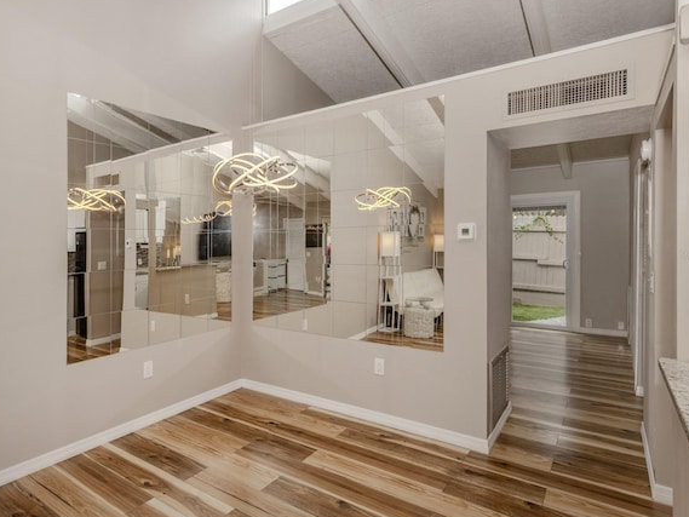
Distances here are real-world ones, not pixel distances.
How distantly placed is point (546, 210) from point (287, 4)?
5.65m

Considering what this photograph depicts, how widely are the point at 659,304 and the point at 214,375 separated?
3295 mm

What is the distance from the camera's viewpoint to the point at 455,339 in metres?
2.84

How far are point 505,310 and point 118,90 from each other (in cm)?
332

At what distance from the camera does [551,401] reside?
144 inches

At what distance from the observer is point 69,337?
8.62ft

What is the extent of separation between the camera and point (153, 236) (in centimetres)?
310

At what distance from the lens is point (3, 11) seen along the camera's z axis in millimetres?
2294

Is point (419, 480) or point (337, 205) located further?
point (337, 205)

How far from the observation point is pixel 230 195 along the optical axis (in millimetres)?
3766

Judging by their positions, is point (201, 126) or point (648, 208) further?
point (201, 126)

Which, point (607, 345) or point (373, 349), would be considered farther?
point (607, 345)

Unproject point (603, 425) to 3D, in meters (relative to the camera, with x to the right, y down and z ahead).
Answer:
(1.98, 1.28, 3.18)

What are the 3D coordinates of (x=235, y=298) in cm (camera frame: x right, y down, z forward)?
(-103, 38, 385)

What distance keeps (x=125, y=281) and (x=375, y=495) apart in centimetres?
219

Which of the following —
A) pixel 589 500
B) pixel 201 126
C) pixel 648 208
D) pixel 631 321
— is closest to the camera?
pixel 589 500

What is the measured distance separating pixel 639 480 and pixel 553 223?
19.6ft

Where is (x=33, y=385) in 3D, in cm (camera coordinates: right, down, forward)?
(-189, 77, 246)

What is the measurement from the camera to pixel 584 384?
4101 millimetres

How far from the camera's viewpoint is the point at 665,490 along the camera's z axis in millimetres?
2214

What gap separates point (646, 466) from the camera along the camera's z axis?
102 inches

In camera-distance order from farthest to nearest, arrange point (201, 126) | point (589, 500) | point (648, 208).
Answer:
point (201, 126) > point (648, 208) > point (589, 500)

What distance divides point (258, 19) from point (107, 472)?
158 inches
